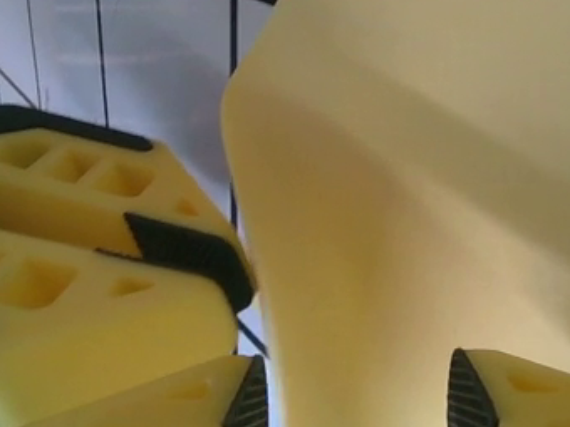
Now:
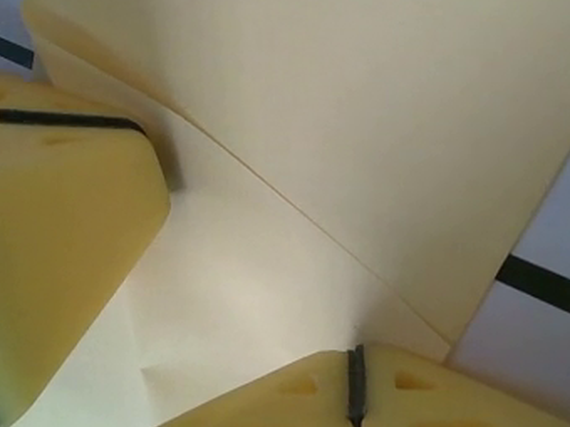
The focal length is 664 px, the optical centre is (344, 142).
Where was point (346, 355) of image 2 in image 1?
on the gripper
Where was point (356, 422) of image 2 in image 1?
on the gripper
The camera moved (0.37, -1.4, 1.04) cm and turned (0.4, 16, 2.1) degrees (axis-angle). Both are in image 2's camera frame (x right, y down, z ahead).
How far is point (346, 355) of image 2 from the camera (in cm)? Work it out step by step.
Same point in image 1: it moves with the camera, so can't triangulate
Depth ~ 8.6 cm
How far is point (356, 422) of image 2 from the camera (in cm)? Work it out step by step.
Same point in image 1: it moves with the camera, so can't triangulate
Depth ~ 6.9 cm
